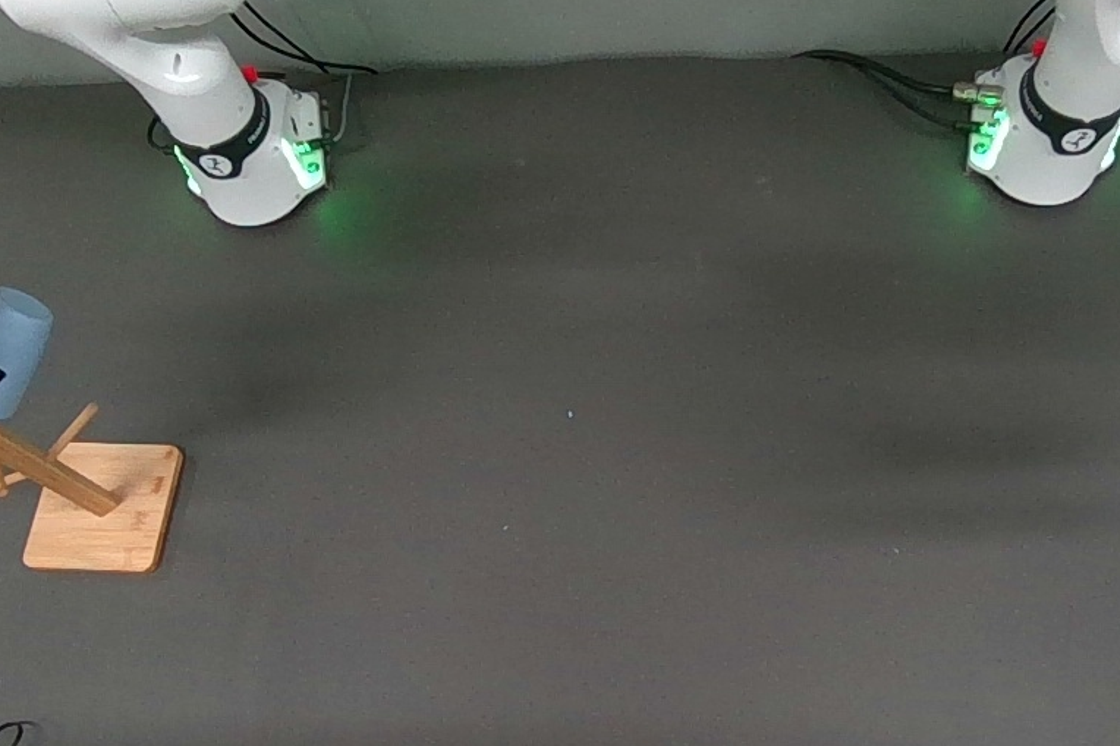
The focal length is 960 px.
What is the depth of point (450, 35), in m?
1.32
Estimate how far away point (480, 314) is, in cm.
121.1
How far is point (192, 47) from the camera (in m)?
1.05
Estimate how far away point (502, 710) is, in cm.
103.5
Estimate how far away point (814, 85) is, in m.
1.31
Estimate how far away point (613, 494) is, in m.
1.12
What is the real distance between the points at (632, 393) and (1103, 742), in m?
0.64
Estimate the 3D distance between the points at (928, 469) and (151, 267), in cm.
101.8
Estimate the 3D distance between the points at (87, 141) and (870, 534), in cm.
118.3
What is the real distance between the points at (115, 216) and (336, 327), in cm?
36.7
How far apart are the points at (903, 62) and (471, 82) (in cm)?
59.8
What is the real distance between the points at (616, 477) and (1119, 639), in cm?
57.8
